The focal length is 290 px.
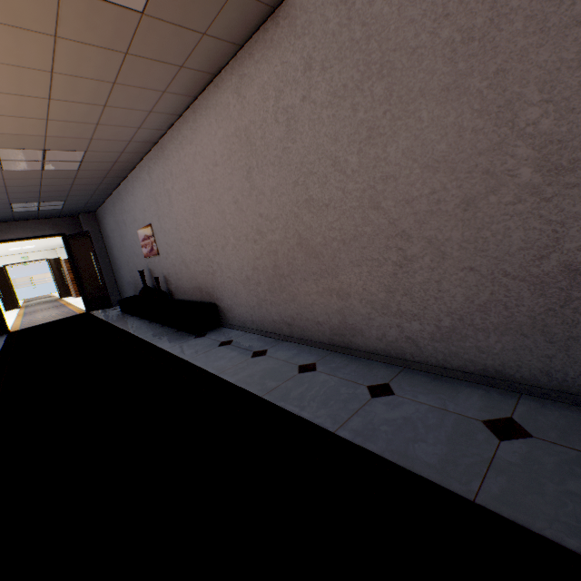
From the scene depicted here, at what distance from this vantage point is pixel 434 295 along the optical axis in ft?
6.73

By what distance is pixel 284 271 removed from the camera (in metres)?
3.18

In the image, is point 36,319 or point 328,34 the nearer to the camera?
point 328,34

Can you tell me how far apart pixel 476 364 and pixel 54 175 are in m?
6.83

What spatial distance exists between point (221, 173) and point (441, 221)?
2669 mm

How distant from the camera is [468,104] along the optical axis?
1627 millimetres

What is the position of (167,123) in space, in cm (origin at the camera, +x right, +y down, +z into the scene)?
(-170, -230, 402)

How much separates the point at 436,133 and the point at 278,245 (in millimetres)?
1765

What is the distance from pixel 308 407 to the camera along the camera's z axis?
2078mm

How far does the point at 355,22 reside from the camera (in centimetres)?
195

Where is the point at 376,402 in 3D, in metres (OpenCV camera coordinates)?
(0.59, 0.77, 1.98)

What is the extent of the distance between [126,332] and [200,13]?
493cm

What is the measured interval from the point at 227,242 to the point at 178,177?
1476 millimetres

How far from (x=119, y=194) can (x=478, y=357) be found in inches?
301

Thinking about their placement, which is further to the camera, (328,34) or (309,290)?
(309,290)

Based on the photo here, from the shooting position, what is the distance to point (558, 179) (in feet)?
4.75

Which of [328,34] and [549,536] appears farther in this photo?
[328,34]

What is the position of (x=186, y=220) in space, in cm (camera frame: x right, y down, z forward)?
(-164, -111, 459)

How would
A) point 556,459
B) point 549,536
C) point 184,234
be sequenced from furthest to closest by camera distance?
point 184,234
point 556,459
point 549,536

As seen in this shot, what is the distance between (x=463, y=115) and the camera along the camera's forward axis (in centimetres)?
166

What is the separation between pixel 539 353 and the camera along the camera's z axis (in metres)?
1.69

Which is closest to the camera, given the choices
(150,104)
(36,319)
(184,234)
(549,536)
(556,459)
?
(549,536)

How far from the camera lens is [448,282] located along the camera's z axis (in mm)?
1957
